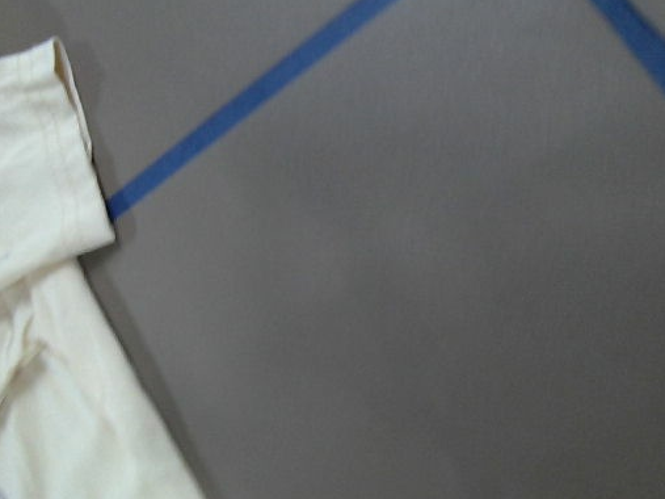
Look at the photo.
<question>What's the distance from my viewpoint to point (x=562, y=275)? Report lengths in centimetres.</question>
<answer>That's 18.4cm.</answer>
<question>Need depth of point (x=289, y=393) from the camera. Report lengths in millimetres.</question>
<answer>It's about 214mm away.</answer>
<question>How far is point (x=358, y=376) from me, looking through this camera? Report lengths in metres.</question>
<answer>Maybe 0.205m.</answer>
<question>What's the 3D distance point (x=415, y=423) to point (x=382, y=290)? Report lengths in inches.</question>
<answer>I'd say 1.7in.</answer>
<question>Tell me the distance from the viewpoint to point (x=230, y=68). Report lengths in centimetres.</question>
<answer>The camera is 23.5cm from point (x=230, y=68).</answer>
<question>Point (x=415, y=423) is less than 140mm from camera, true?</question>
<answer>No</answer>
